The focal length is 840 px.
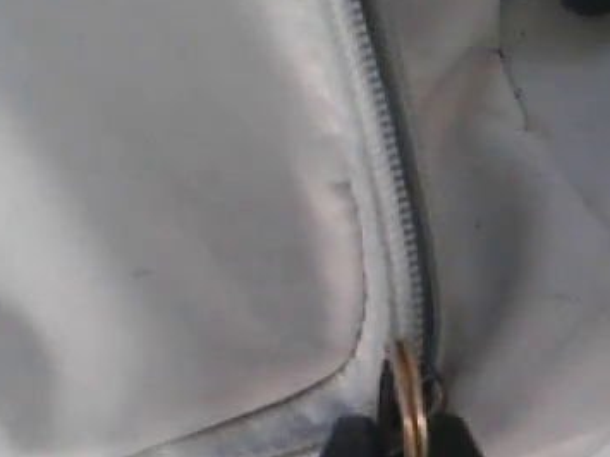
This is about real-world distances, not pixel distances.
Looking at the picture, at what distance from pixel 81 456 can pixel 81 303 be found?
1.09 inches

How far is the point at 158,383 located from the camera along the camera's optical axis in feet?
0.509

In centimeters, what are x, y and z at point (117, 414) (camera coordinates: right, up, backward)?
(-3.4, -3.4, -15.7)

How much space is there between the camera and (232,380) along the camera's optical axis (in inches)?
6.02

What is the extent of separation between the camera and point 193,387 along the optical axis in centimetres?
15.4

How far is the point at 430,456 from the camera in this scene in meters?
0.100

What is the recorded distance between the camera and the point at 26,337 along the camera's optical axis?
0.521 feet

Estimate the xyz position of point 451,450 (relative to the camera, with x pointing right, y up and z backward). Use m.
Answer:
(0.018, -0.027, -0.102)

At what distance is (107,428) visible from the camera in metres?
0.157

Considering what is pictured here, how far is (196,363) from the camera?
0.505 ft

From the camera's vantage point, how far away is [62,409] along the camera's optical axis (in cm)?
15.8

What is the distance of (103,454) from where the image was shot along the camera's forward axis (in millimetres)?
157

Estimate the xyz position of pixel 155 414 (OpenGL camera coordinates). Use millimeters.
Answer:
(-27, -34, -156)
